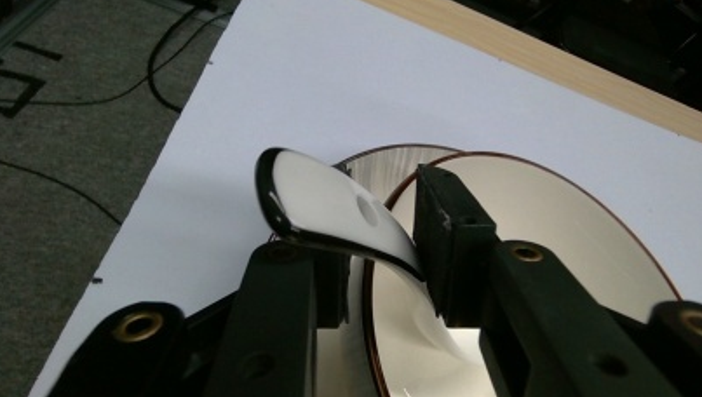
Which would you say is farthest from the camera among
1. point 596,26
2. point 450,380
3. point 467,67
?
point 596,26

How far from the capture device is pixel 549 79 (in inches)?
13.30

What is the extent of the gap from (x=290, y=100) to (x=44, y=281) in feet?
2.406

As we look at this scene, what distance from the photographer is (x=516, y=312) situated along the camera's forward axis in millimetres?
65

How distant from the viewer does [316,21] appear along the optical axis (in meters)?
0.250

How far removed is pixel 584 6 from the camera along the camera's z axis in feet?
3.228

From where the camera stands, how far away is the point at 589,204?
136mm

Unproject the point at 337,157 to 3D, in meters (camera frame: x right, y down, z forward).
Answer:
(-0.008, -0.022, 0.205)

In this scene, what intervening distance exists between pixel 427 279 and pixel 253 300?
0.045 m

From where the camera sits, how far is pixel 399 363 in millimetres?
147

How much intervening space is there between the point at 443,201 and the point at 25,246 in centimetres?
88.4

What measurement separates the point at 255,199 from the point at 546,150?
20.0 cm

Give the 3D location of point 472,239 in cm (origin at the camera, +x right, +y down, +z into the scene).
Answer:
(2.5, 0.9, 7.9)

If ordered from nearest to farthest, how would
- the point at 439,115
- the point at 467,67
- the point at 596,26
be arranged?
1. the point at 439,115
2. the point at 467,67
3. the point at 596,26

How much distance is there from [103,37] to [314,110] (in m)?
1.052

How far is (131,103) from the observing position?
0.919m

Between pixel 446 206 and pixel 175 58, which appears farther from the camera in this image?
pixel 175 58

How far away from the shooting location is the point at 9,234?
70.7cm

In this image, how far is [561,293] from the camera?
0.207 ft

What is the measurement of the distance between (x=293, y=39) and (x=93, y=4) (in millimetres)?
1106

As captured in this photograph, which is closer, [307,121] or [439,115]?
[307,121]

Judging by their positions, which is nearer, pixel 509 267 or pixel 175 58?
pixel 509 267

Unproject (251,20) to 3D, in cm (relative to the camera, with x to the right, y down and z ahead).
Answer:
(-6.1, -11.0, 23.3)
